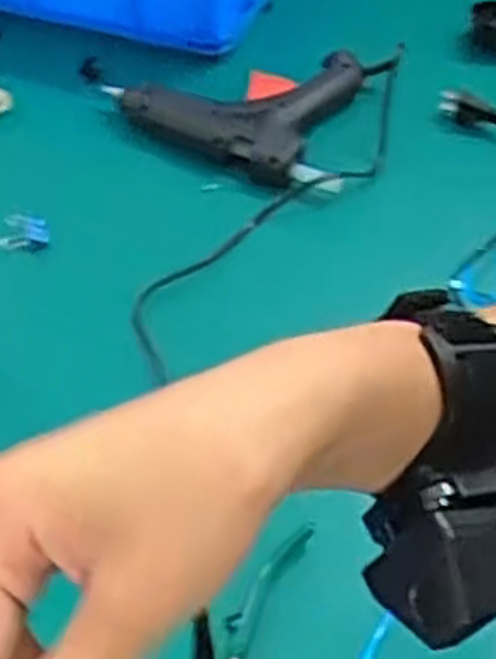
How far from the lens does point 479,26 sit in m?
0.749

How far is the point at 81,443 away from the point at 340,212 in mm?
478

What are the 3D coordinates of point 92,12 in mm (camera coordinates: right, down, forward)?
(-124, -253, 782)

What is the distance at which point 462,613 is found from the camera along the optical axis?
11.14 inches

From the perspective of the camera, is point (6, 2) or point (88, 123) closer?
point (88, 123)

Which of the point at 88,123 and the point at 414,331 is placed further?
the point at 88,123

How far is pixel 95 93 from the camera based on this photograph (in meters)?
0.773

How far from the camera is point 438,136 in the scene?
0.728 metres

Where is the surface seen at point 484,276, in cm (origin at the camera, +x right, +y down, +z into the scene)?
(15.0, -3.5, 66.0)

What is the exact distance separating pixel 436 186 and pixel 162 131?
7.83 inches

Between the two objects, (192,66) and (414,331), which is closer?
(414,331)

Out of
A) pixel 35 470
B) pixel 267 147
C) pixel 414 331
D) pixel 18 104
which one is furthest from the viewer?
pixel 18 104

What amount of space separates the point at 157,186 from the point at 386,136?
0.170 metres

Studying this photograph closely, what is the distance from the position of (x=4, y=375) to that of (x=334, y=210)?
25.7 cm

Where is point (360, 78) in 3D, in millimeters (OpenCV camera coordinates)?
(83, -184, 735)

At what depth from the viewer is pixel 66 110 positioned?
2.515 feet

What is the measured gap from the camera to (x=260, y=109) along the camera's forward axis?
2.352 ft

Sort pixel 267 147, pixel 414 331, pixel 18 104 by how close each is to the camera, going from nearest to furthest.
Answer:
pixel 414 331 < pixel 267 147 < pixel 18 104

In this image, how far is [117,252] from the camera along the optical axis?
71.1cm

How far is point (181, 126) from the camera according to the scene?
0.721 m

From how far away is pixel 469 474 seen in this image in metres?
0.315

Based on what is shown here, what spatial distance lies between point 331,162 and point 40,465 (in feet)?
1.606

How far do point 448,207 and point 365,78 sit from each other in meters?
0.114
